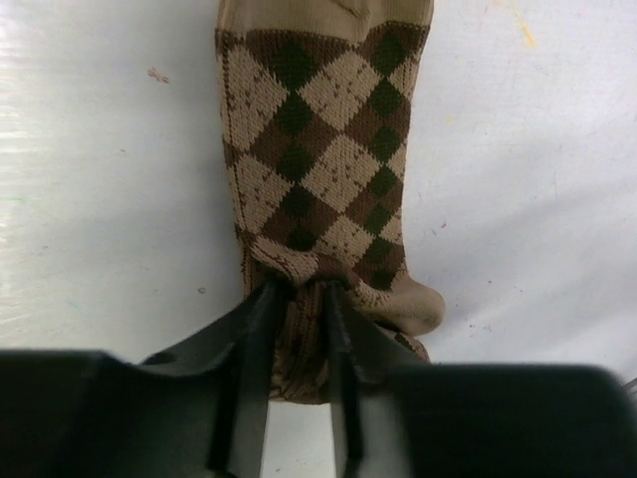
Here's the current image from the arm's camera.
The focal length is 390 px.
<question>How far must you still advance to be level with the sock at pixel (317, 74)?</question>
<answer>~0.041 meters</answer>
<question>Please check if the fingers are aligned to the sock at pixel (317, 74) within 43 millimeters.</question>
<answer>nope</answer>
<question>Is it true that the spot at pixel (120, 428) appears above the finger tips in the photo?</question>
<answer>nope</answer>
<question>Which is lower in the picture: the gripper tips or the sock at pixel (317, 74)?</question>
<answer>the gripper tips</answer>
